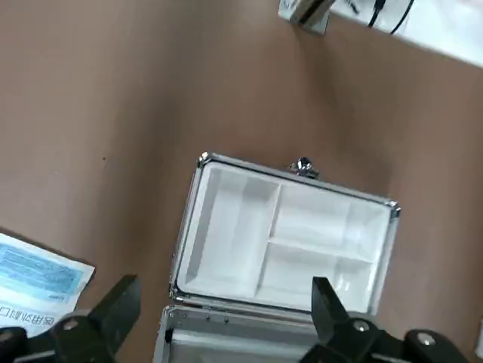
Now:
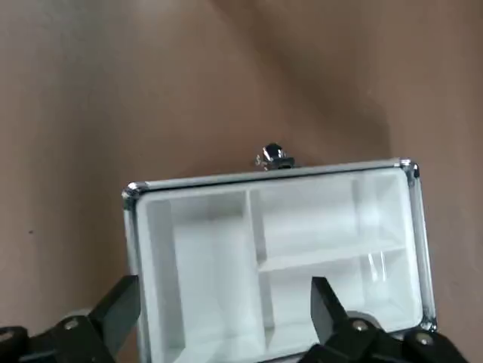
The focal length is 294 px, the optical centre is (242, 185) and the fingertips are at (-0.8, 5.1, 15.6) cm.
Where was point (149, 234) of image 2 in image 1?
[206, 188]
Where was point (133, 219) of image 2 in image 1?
[200, 176]
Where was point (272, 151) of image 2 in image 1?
[303, 163]
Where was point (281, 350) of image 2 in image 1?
[263, 299]
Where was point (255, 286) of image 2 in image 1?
[260, 253]
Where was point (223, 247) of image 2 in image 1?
[246, 218]
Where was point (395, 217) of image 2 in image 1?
[372, 240]
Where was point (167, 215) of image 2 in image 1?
[217, 180]
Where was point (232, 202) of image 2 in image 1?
[262, 187]
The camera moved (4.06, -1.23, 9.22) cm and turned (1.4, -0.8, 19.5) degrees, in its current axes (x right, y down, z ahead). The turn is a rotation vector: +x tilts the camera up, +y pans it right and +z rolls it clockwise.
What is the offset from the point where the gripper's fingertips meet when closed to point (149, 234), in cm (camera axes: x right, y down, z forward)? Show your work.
Same point in image 1: (206, 188)
Lens distortion: small
Corrected for the turn = (206, 188) rotated by (-1.4, 0.8, -19.5) degrees = (214, 206)
Disparity in x = 214 - 149 = 65 px
Pixels from centre = 214 - 242 = -28 px
Depth = (focal length * move right - pixels from centre * move ahead) / disparity = (294 * 4.06 - (-28) * 9.22) / 65 = (1193.64 - (-258.16)) / 65 = 1451.8 / 65 = 22.3 cm
Right of the camera = (x - centre x) * depth / focal length = (149 - 242) * 22.3 / 294 = -7.1 cm
Down from the camera = (y - centre y) * depth / focal length = (234 - 185) * 22.3 / 294 = 3.7 cm
Offset = (right, down, depth) - fingertips = (-7.1, 3.7, 22.3) - (-0.8, 5.1, 15.6) = (-6.3, -1.4, 6.7) cm
Between the fingers? no
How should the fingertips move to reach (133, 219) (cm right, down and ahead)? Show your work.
Same point in image 1: (200, 176)
Lens distortion: small
Corrected for the turn = (200, 176) rotated by (-1.4, 0.8, -19.5) degrees = (205, 197)
Disparity in x = 205 - 133 = 72 px
Pixels from centre = 205 - 242 = -37 px
Depth = (focal length * move right - pixels from centre * move ahead) / disparity = (294 * 4.06 - (-37) * 9.22) / 72 = (1193.64 - (-341.14)) / 72 = 1534.78 / 72 = 21.3 cm
Right of the camera = (x - centre x) * depth / focal length = (133 - 242) * 21.3 / 294 = -7.9 cm
Down from the camera = (y - centre y) * depth / focal length = (219 - 185) * 21.3 / 294 = 2.5 cm
Offset = (right, down, depth) - fingertips = (-7.9, 2.5, 21.3) - (-0.8, 5.1, 15.6) = (-7.1, -2.6, 5.7) cm
Between the fingers? no
